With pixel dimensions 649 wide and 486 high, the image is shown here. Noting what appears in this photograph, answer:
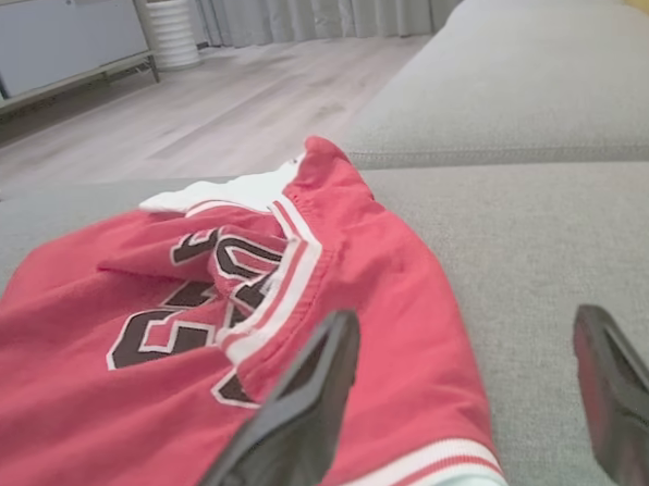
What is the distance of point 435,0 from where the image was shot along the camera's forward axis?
3.484 m

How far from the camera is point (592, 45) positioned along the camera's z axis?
855 mm

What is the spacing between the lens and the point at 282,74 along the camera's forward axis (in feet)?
9.667

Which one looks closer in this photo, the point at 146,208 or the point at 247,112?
the point at 146,208

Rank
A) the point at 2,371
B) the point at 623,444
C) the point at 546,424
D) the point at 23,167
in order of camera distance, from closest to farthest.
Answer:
1. the point at 623,444
2. the point at 546,424
3. the point at 2,371
4. the point at 23,167

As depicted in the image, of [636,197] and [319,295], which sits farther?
[636,197]

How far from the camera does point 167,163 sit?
6.220ft

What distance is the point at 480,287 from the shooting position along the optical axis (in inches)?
10.54

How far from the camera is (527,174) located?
1.346 ft

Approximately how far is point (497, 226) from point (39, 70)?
2.625 meters

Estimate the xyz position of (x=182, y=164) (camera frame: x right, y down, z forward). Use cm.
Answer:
(-42.7, -24.0, 185.4)

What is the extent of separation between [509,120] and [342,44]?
123.54 inches

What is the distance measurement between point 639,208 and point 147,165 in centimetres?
176.5

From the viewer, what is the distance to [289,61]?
3278 mm

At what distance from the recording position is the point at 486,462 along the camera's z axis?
0.154 metres

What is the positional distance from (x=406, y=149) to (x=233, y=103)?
197.0 cm

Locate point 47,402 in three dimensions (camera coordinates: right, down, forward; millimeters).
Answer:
(-115, 68, 254)

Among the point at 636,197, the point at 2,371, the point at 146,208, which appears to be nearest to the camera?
the point at 2,371

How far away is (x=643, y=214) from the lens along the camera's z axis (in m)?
0.306

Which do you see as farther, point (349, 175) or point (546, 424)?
point (349, 175)

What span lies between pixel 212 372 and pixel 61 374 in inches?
3.04

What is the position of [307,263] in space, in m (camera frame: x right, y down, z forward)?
(-0.007, 0.010, 0.250)

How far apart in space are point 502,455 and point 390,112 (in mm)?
586
